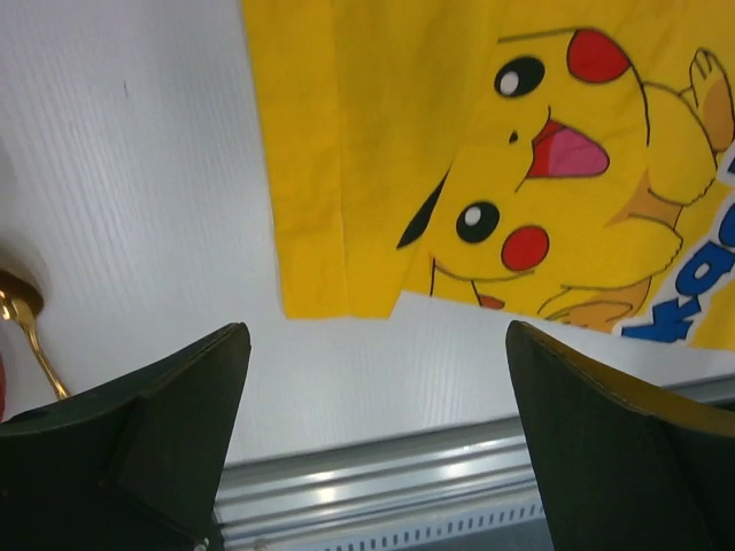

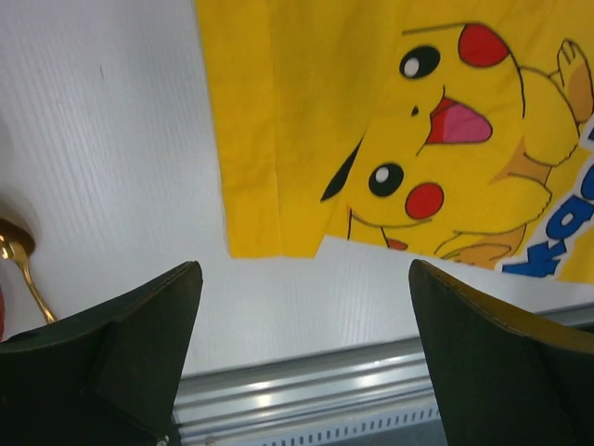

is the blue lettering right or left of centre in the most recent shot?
right
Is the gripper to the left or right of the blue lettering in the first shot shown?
left
